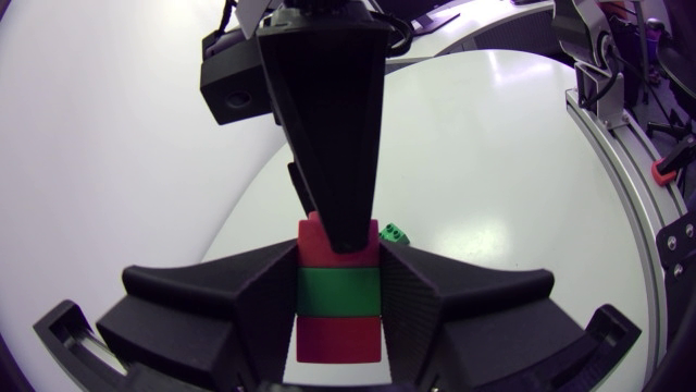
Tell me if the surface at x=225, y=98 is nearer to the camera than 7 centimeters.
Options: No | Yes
No
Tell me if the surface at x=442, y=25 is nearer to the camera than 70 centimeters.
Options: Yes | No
No
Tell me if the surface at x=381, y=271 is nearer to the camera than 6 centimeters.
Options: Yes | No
No
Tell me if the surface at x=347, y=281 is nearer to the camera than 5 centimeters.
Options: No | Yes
No
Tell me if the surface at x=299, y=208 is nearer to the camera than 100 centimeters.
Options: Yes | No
Yes
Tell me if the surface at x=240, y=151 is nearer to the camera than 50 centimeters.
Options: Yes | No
No
